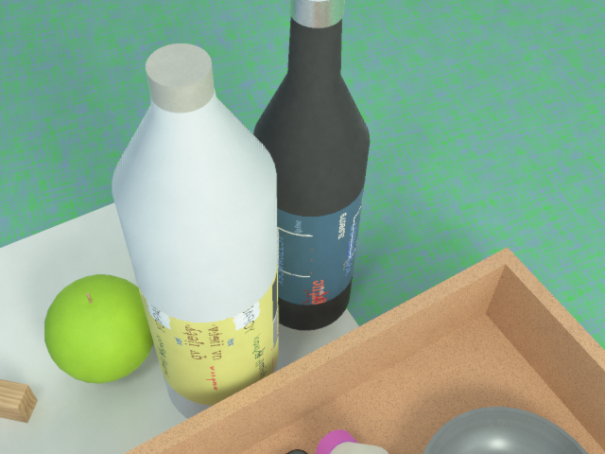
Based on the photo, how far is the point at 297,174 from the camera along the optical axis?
18.46 inches

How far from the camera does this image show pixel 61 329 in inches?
21.13

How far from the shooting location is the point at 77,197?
2.298ft

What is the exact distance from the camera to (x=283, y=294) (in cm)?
58.2

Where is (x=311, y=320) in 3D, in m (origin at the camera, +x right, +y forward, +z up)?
(0.007, 0.605, -0.074)

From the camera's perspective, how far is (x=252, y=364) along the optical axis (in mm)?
506

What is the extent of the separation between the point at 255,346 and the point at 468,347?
202 mm

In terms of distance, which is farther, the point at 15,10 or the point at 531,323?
the point at 15,10

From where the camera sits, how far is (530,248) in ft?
2.215

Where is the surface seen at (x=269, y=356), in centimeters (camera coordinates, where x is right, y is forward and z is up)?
(-2.3, 52.4, -8.9)

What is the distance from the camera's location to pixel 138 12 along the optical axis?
86.7 centimetres

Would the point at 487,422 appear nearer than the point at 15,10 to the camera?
Yes

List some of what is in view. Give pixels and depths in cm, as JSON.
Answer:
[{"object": "bottle", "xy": [200, 234], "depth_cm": 37.9}]

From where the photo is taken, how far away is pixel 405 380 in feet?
1.932

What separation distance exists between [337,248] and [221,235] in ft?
0.551

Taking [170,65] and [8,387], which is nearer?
[170,65]

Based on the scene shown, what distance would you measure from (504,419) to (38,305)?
0.380 meters

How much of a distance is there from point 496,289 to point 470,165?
0.176 metres
